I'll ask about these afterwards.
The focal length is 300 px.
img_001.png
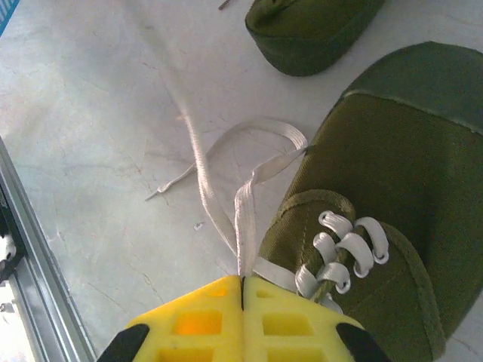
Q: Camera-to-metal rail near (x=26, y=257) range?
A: 355mm
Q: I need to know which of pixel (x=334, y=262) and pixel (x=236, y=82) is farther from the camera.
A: Pixel (x=236, y=82)
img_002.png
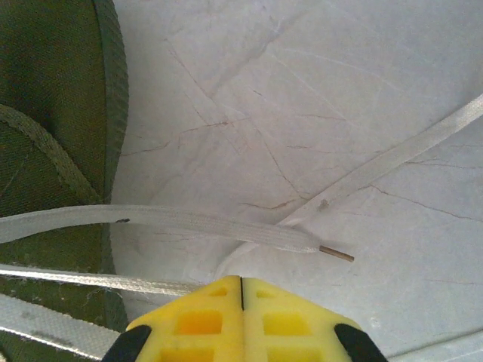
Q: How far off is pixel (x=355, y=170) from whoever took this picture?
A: 152mm
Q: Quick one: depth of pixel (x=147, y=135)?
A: 169mm
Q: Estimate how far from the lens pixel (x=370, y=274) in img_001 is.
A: 131mm
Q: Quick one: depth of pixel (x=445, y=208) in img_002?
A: 146mm
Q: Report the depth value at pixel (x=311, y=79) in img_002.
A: 153mm
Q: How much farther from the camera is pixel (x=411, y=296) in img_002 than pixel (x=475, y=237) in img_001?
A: 22mm
